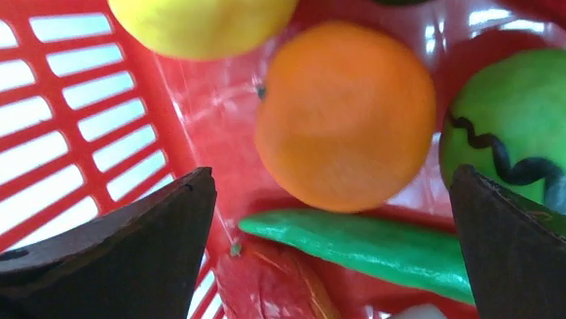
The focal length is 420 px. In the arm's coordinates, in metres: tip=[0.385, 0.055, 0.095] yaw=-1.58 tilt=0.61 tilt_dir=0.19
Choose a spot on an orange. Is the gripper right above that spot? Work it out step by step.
Orange: pixel (348, 106)
Where the gripper would land: (332, 174)
Offset right in the image ≈ 0.006 m
Offset up in the image ≈ 0.025 m
Image right, in the arm's axes = (cos(yaw), sin(yaw)) = (cos(-1.58), sin(-1.58)) = (-0.009, -1.000)
Image up, in the arm's axes = (-sin(yaw), cos(yaw)) = (1.000, -0.009)
Move = offset right · image right + offset up · image up = 0.006 · (-0.009, -1.000) + 0.025 · (1.000, -0.009) = (0.025, -0.006) m
Target = tip + move = (0.385, 0.055) + (0.025, -0.006) = (0.410, 0.049) m
Distance to move = √(0.025² + (-0.006)²) = 0.026 m
Lined up (within 0.02 m)? 0.026 ≥ 0.02, so no
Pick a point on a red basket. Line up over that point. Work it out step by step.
Red basket: pixel (69, 120)
Where the gripper would land: (332, 174)
Offset right in the image ≈ -0.109 m
Offset up in the image ≈ 0.013 m
Image right, in the arm's axes = (cos(yaw), sin(yaw)) = (cos(-1.58), sin(-1.58)) = (-0.009, -1.000)
Image up, in the arm's axes = (-sin(yaw), cos(yaw)) = (1.000, -0.009)
Move = offset right · image right + offset up · image up = -0.109 · (-0.009, -1.000) + 0.013 · (1.000, -0.009) = (0.014, 0.109) m
Target = tip + move = (0.385, 0.055) + (0.014, 0.109) = (0.399, 0.164) m
Distance to move = √(0.014² + 0.109²) = 0.110 m
Lined up already (within 0.02 m)? 0.110 ≥ 0.02, so no
